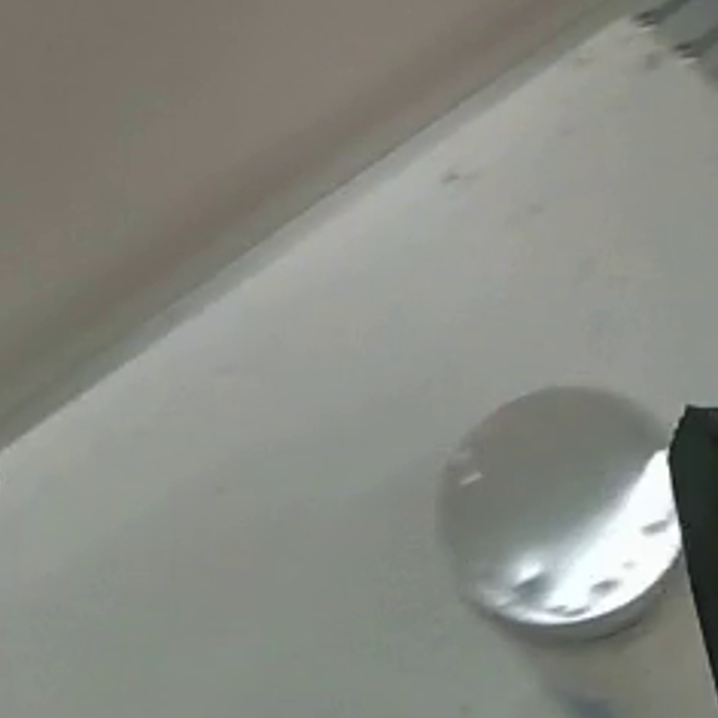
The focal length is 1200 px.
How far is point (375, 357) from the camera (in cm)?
49.4
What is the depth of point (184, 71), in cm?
48.4
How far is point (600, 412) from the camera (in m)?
0.27
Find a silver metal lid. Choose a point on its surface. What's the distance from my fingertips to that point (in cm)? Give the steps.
Where the fingertips would meet: at (327, 443), depth ~ 14.9 cm
Silver metal lid: at (555, 503), depth ~ 26.6 cm
Ahead = object depth - fingertip depth = 26.6 - 14.9 = 11.7 cm
Right of the fingertips ~ 4.7 cm
Down from the fingertips ~ 2.9 cm
Straight-line distance = sqrt(ahead**2 + right**2 + down**2) = sqrt(11.7**2 + 4.7**2 + 2.9**2) = 12.9 cm
